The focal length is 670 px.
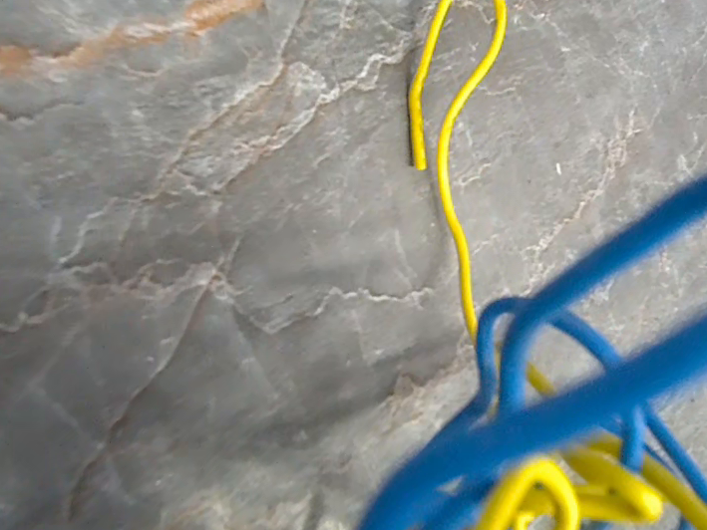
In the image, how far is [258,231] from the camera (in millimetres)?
140

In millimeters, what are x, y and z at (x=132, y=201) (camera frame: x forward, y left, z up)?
(125, 41, 12)

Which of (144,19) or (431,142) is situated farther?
(431,142)

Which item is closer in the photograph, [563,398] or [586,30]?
[563,398]

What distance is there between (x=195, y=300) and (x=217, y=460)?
0.03m

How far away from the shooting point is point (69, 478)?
117 mm

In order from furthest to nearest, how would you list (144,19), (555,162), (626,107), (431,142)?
(626,107) → (555,162) → (431,142) → (144,19)

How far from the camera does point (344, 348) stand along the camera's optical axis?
0.497 feet

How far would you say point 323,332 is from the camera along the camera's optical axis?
5.84 inches

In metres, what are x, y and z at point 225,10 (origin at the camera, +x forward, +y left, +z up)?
(0.137, 0.027, 0.051)

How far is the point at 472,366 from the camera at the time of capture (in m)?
0.17

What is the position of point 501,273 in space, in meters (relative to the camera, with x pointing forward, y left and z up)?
(0.183, -0.040, -0.001)

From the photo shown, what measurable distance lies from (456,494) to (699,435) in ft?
0.60

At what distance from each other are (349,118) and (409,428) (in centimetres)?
6.9

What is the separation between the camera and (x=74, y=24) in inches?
4.69

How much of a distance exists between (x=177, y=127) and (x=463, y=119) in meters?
0.08

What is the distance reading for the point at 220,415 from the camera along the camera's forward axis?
134mm

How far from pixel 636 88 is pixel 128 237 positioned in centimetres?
18.1

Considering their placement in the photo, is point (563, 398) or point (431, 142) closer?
point (563, 398)

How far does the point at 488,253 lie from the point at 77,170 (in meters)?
0.11

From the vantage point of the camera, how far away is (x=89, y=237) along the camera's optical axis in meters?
0.12

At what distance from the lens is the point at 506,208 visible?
0.19m

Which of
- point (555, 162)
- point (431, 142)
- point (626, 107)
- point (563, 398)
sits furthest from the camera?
point (626, 107)
